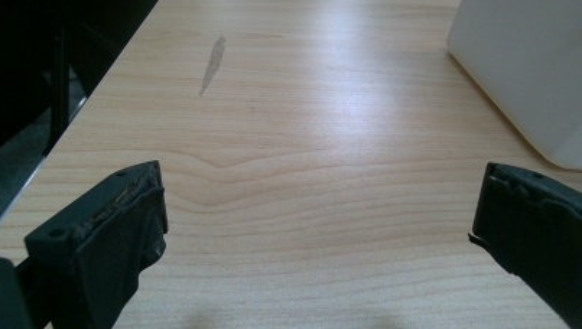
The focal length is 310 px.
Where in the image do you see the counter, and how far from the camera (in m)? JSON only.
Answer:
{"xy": [306, 124], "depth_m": 0.194}

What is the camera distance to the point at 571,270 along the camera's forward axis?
0.224 ft

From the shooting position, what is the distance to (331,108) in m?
0.208

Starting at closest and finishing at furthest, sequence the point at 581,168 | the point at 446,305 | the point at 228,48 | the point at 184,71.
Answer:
the point at 446,305 → the point at 581,168 → the point at 184,71 → the point at 228,48

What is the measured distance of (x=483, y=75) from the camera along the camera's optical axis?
22.3cm

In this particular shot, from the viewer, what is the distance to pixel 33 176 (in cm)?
15.1

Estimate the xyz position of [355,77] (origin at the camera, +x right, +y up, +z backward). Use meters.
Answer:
(0.049, 0.067, -0.240)

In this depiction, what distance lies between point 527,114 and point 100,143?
0.246m

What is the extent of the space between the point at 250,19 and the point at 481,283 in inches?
11.37

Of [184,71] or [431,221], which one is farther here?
[184,71]

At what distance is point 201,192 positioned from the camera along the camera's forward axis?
151 millimetres

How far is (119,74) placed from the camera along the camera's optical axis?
223mm

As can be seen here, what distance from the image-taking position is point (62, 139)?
172mm

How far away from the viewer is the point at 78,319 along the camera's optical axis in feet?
0.182

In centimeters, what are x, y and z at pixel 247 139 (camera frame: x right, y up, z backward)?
(-2.5, 1.5, -18.1)

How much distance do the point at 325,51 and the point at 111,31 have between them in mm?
1121

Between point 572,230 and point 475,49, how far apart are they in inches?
8.06

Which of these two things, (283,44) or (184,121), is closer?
(184,121)
